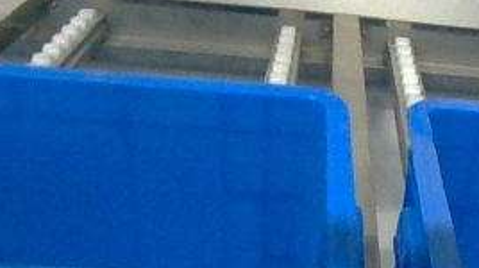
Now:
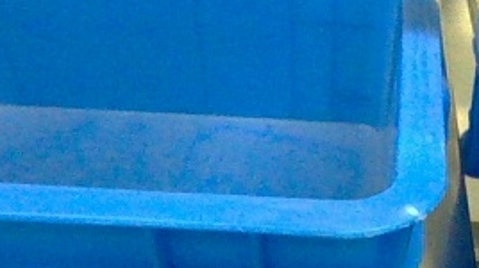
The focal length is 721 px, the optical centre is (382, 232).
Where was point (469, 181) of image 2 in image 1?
out of view
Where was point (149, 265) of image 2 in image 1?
out of view
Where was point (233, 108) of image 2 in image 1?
[165, 264]
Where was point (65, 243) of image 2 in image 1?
out of view
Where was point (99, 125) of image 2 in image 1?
out of view
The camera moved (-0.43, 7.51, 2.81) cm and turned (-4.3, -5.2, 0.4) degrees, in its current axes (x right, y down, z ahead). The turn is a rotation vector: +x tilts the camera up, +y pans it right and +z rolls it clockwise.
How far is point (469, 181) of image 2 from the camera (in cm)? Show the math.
Same point in image 1: out of view, so can't triangulate
Depth by eye ~ 50.6 cm
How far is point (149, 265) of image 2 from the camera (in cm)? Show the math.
Same point in image 1: out of view, so can't triangulate
Depth by eye ~ 20.5 cm
